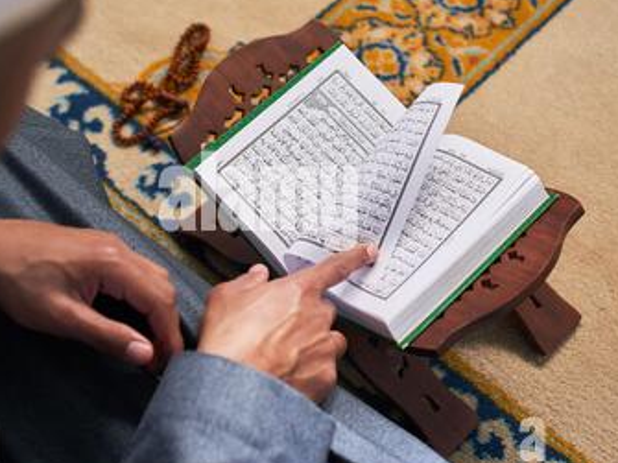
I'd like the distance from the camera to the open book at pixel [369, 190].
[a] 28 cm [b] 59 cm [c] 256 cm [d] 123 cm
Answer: d
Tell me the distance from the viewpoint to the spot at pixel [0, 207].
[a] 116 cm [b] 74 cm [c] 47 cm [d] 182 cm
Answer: a
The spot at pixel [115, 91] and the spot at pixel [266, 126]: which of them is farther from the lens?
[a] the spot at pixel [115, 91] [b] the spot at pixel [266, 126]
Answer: a
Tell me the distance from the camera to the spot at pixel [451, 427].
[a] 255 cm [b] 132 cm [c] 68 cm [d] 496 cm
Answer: b
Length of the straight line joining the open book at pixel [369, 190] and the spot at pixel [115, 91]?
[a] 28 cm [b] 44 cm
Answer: b
